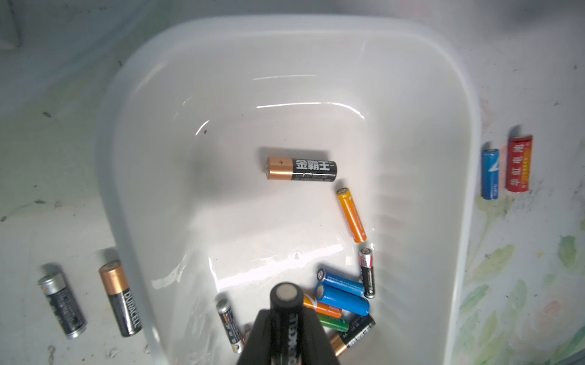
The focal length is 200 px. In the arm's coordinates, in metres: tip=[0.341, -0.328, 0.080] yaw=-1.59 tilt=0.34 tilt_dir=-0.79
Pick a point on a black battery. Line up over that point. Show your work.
Black battery: at (285, 318)
Spot straight below the gripper: (286, 310)
Error right in the image ~ -0.004 m
Error up in the image ~ 0.010 m, ignoring height (the point only appears below the landing spot because of the viewpoint)
Image right, in the arm's axes = (cos(yaw), sin(yaw)) = (cos(-1.59), sin(-1.59)) = (-0.019, -1.000)
Image up, in the arm's axes = (-sin(yaw), cos(yaw)) = (1.000, -0.019)
Move = error right * image right + error up * image up = -0.004 * (-0.019, -1.000) + 0.010 * (1.000, -0.019) = (0.010, 0.004) m
Target = tip + move = (0.341, -0.328) + (0.010, 0.004) = (0.351, -0.324) m
Distance to move = sqrt(0.010**2 + 0.004**2) = 0.011 m
Lined up before the move (within 0.02 m)? 0.011 < 0.02, so yes
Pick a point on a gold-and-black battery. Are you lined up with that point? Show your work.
Gold-and-black battery: at (301, 169)
Spot straight below the gripper: (286, 310)
Error right in the image ~ 0.022 m
Error up in the image ~ 0.055 m
Image right, in the arm's axes = (cos(yaw), sin(yaw)) = (cos(-1.59), sin(-1.59)) = (-0.019, -1.000)
Image up, in the arm's axes = (-sin(yaw), cos(yaw)) = (1.000, -0.019)
Move = error right * image right + error up * image up = 0.022 * (-0.019, -1.000) + 0.055 * (1.000, -0.019) = (0.055, -0.023) m
Target = tip + move = (0.341, -0.328) + (0.055, -0.023) = (0.396, -0.351) m
Distance to move = sqrt(0.055**2 + (-0.023)**2) = 0.060 m
Lined up (within 0.02 m)? 0.060 >= 0.02, so no
